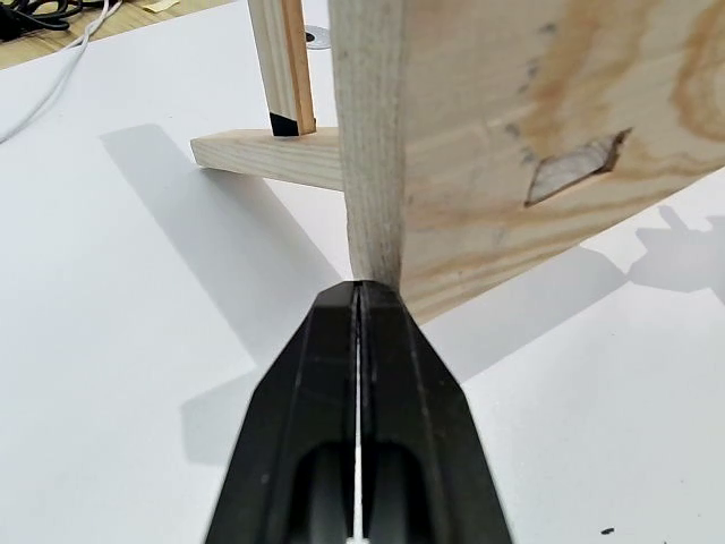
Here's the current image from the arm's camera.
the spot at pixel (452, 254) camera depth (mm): 94
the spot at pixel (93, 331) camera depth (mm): 179
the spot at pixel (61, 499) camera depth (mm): 137
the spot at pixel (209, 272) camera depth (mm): 208
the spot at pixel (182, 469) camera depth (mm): 149
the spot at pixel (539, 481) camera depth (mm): 163
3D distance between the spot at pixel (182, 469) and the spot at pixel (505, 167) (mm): 170
